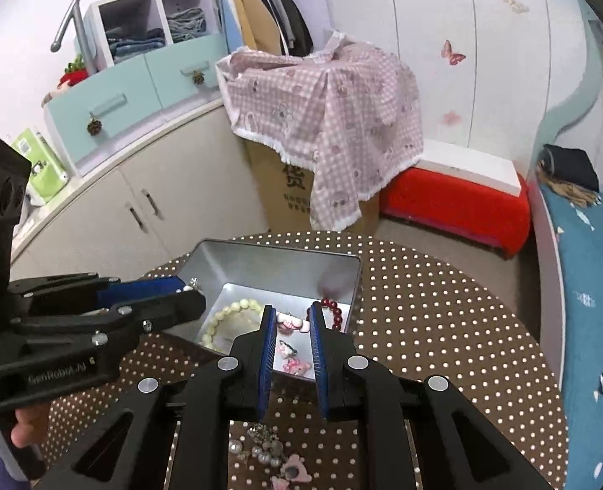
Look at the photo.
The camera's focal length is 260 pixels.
- Please tell me whether the spot at <409, 118> or the spot at <230, 302> is farther from the camera.
- The spot at <409, 118> is the farther one.
- Please tell me whether the spot at <316, 46> or the spot at <106, 179> is farther from the camera.
- The spot at <316, 46> is the farther one.
- Please tell me whether the spot at <151, 101> or the spot at <289, 187> is farther from the camera.
- The spot at <289, 187> is the farther one.
- camera to the spot at <441, 151> distance pls
- The depth is 109.9 cm.
